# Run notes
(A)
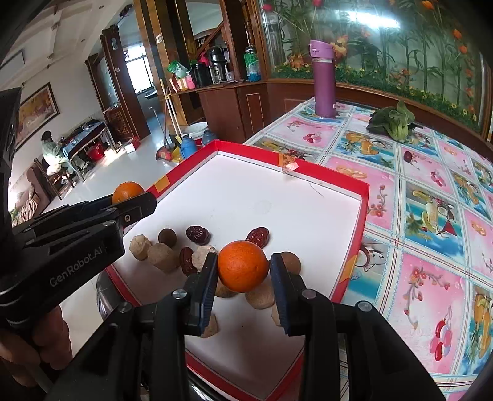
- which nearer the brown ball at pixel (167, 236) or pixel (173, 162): The brown ball at pixel (167, 236)
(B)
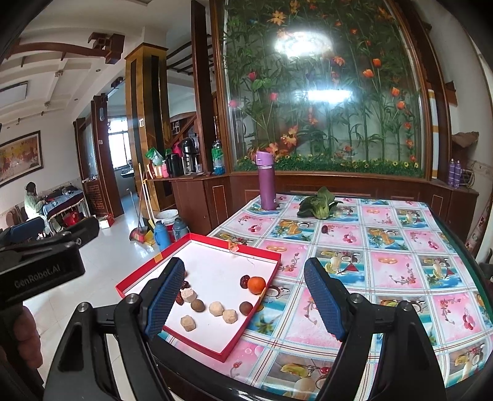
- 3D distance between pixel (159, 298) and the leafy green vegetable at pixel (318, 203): 22.7 inches
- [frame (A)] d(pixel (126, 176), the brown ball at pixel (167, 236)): 93.5 inches
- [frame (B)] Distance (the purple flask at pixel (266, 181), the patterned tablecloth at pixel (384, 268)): 19.6 inches
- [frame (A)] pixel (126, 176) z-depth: 81.0 inches
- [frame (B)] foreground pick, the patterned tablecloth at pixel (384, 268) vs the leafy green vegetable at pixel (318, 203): The patterned tablecloth
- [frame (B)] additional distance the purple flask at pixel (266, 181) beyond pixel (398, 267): 15.2 inches
